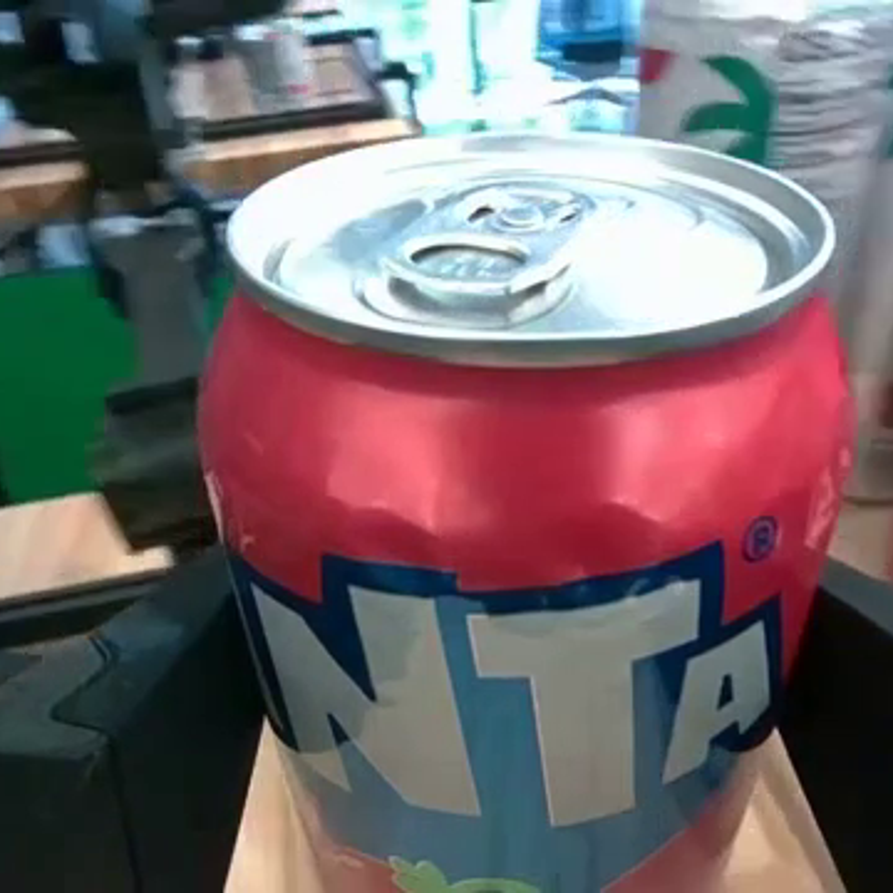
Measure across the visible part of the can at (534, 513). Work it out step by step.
Physical span ≈ 5.6 cm
Edge pixels: (217, 513), (837, 513)
Span in the image = 837 - 217 = 620 px
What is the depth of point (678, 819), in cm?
8.0
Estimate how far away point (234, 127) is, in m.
1.327
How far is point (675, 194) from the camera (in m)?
0.080
